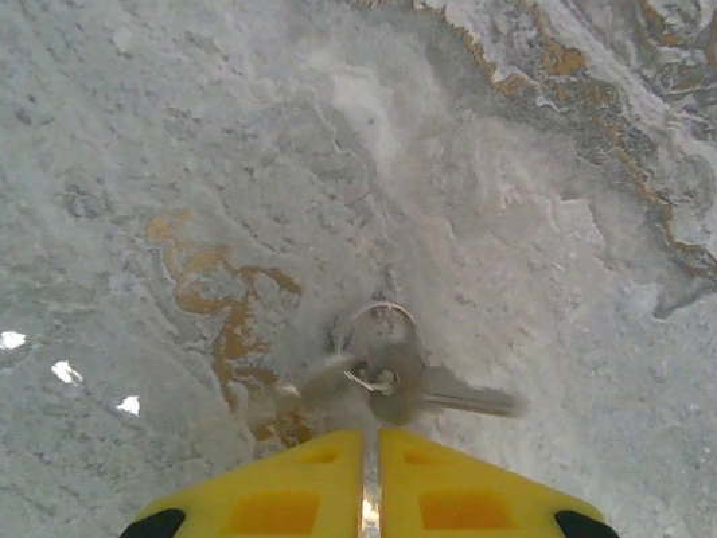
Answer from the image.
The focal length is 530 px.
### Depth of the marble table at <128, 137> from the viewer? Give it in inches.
Approximately 3.3 inches.

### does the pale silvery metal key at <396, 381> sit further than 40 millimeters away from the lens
yes

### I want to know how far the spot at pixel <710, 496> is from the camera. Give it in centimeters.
It's 11.2 centimeters away.

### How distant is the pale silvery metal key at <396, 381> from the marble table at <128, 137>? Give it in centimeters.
~6.2 centimeters

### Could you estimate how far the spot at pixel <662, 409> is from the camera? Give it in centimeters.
The camera is 10.6 centimeters from the spot at pixel <662, 409>.

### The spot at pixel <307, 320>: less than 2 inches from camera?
no

